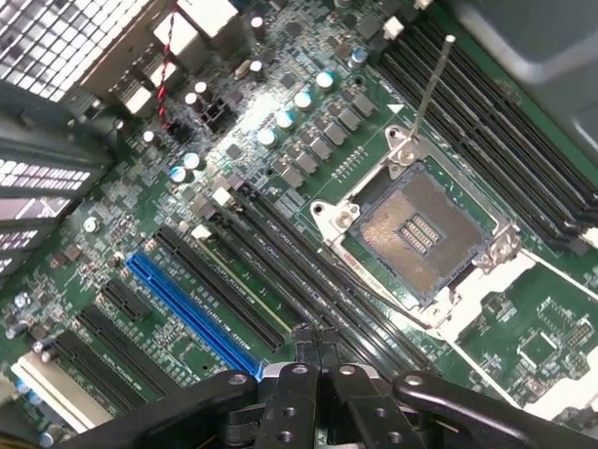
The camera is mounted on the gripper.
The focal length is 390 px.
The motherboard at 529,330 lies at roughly 8.3 inches from the camera.
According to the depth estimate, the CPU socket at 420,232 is 8.1 inches from the camera.
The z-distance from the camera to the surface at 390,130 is 8.1 inches.
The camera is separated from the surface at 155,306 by 8.3 inches.
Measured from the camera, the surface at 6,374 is 8.4 inches away.
